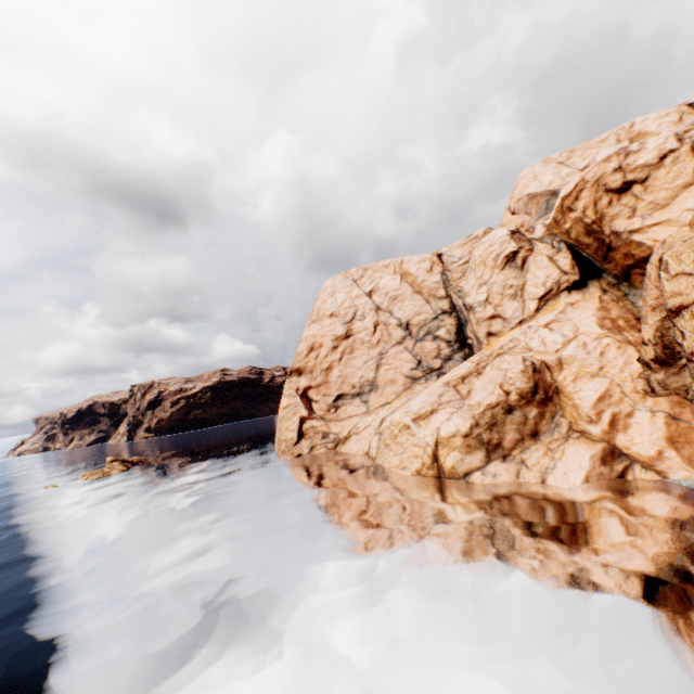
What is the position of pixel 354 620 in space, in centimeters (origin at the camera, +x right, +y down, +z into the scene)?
(27, 1033, 1309)

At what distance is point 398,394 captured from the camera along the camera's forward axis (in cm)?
4834

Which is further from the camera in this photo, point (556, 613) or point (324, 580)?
point (324, 580)

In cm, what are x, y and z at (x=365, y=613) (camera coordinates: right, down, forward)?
(73, 1027, 1339)

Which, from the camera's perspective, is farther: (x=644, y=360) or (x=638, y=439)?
(x=644, y=360)

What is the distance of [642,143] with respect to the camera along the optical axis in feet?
105

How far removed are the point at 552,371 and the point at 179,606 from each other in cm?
2836

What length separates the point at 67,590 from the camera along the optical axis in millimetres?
18984

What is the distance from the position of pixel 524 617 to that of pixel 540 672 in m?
2.15

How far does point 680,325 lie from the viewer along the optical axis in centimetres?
2122

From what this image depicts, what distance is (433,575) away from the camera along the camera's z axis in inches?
591

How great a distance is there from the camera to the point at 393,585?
14.8 m

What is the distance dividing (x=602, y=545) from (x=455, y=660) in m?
8.94

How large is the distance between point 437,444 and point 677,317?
57.3 feet

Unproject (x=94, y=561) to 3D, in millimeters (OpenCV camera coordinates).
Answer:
(-16075, 13655, 22125)

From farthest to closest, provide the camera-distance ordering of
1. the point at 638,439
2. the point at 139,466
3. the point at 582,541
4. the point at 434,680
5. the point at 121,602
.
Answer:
the point at 139,466 > the point at 638,439 > the point at 121,602 > the point at 582,541 > the point at 434,680

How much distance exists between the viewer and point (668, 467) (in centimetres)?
2039

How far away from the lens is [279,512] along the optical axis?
82.7 feet

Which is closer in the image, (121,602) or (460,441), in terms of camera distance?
(121,602)

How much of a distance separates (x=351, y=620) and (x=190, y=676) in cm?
573

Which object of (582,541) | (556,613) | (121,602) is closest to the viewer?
(556,613)

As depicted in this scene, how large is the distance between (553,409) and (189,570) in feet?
86.1

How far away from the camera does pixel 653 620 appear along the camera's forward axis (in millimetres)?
10914
